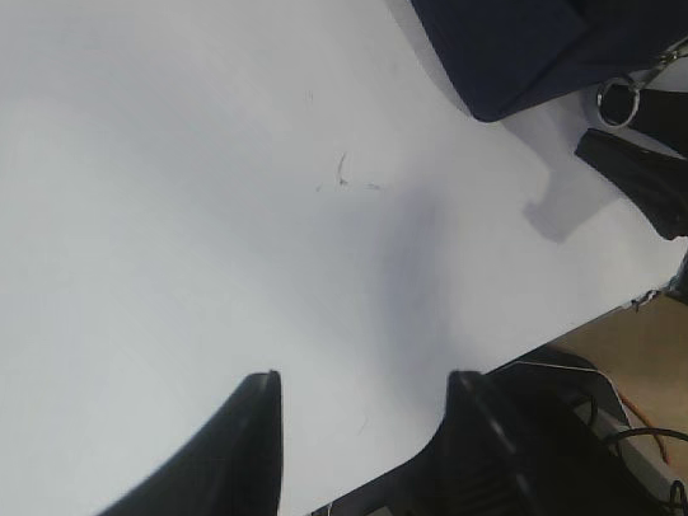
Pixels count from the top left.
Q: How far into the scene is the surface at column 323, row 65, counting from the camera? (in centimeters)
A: Estimated at 38.7 cm.
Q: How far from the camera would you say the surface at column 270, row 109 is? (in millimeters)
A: Looks like 382 mm.
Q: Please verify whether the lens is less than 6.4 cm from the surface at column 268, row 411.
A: no
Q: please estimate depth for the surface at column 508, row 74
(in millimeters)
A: The depth is 326 mm.
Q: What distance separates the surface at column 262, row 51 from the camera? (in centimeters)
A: It's roughly 38.4 cm from the lens.
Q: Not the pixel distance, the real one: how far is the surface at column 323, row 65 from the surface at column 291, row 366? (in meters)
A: Approximately 0.187 m.
